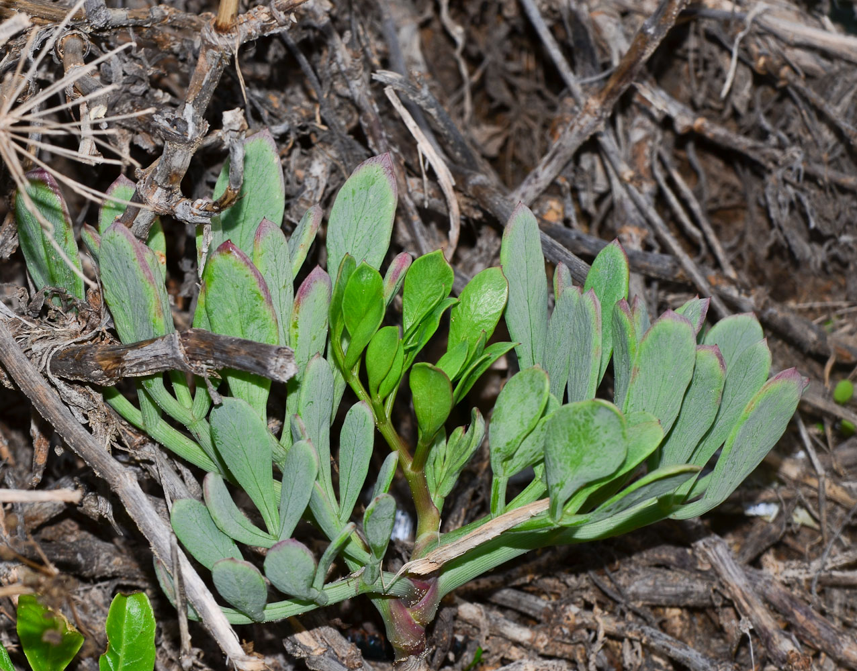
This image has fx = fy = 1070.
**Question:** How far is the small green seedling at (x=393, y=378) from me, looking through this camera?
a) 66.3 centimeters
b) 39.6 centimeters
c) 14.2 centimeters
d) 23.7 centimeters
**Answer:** d)

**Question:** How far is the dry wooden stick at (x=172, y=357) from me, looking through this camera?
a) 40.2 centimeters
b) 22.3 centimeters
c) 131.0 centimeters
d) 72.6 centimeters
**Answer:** b)

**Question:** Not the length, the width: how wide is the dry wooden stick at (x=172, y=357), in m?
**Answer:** 0.008 meters

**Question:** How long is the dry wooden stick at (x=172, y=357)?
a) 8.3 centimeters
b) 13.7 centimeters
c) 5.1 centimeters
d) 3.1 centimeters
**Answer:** c)

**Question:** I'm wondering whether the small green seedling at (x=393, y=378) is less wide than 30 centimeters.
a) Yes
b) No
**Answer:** a)

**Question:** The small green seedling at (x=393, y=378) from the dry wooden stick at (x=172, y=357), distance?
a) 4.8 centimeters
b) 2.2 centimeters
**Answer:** a)

